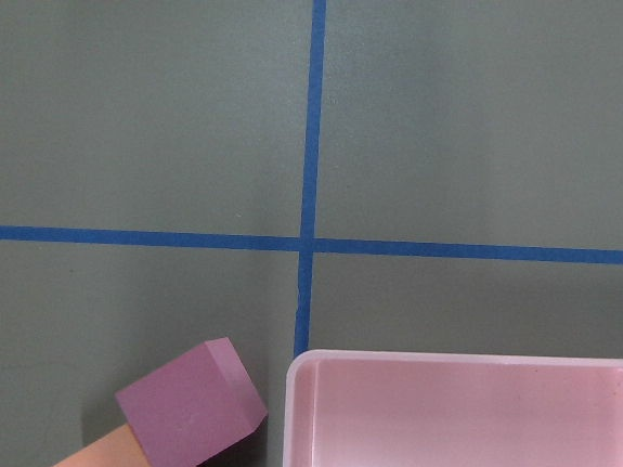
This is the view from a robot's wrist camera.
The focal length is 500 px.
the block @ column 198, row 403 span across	75 mm
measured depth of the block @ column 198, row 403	289 mm
